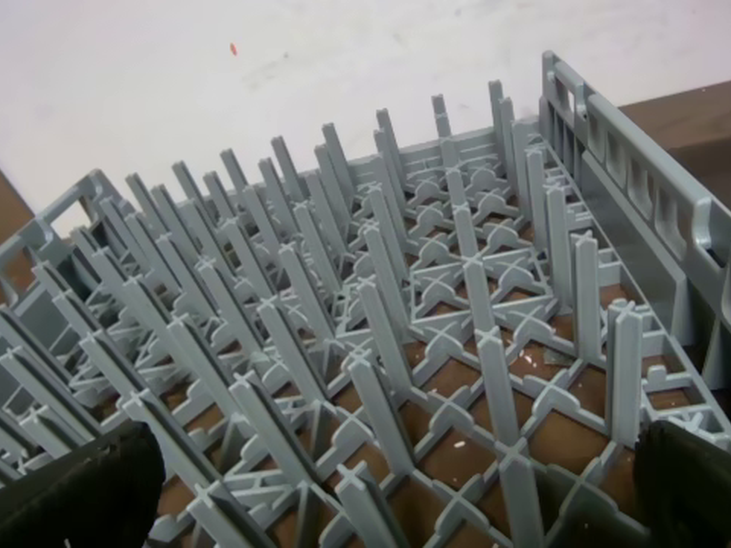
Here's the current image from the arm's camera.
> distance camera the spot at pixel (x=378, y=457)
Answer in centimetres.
Around 26.5 cm
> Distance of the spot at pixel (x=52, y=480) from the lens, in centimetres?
Around 7.1 cm
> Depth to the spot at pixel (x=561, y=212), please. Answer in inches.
Around 10.9 in
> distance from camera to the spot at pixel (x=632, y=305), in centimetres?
Around 28.4 cm
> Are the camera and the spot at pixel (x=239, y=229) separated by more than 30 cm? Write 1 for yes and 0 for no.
1
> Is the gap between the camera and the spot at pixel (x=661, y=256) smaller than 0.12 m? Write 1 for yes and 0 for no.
0
